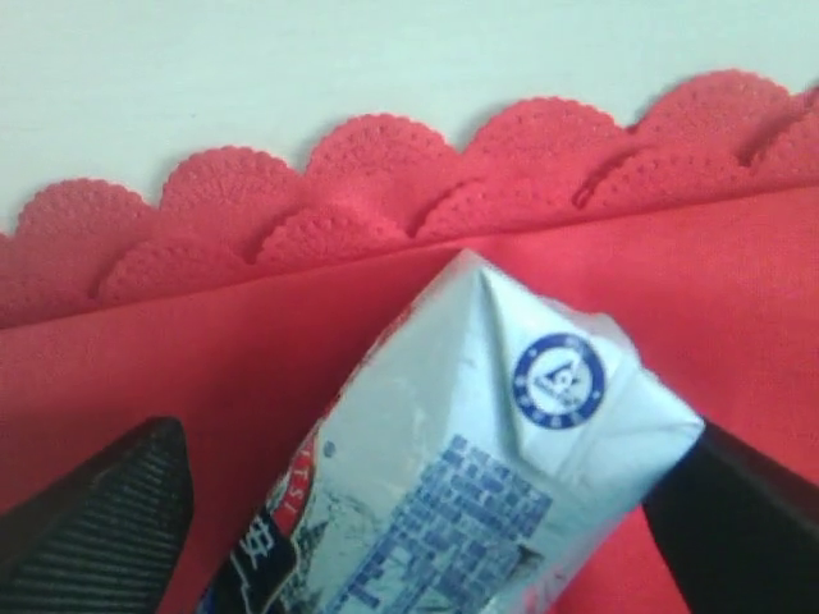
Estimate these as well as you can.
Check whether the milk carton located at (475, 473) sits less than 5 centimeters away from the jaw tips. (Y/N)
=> Y
